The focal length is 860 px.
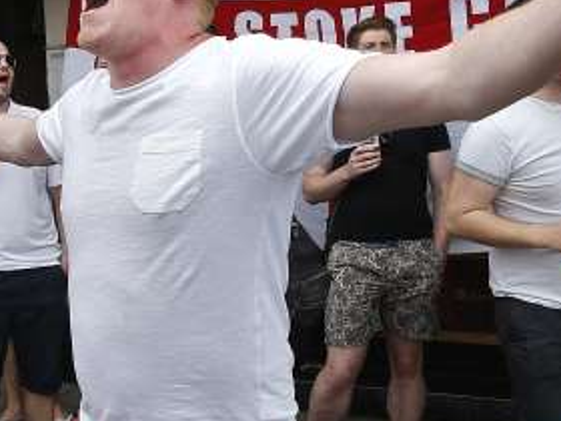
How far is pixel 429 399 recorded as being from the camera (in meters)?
4.64

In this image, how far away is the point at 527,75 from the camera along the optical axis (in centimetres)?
113

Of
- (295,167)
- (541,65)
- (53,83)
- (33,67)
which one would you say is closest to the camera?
(541,65)

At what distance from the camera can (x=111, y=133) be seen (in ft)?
5.61

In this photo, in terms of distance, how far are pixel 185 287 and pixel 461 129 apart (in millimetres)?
2719

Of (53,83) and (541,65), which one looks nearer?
(541,65)

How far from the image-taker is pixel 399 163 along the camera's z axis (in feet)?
12.2

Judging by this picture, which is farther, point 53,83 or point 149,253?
point 53,83

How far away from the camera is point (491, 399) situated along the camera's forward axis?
4.49 metres

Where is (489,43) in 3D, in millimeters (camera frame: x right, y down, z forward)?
(283, -226, 1150)

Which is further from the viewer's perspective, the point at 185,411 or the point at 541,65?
the point at 185,411

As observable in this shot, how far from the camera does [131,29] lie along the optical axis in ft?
5.42

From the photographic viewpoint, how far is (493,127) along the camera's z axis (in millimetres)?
2893

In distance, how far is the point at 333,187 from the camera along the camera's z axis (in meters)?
3.71

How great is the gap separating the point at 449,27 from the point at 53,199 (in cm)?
209

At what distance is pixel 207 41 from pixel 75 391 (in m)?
4.36

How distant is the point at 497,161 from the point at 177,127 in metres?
1.60

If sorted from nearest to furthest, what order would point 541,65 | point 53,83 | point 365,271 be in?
1. point 541,65
2. point 365,271
3. point 53,83

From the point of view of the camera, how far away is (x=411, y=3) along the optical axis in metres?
4.13

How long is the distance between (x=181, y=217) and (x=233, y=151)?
16cm

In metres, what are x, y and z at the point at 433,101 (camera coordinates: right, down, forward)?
(0.22, -0.16, 1.24)

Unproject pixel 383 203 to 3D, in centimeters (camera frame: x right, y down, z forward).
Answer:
(44, -3, 367)

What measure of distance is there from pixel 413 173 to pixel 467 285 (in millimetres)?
1099
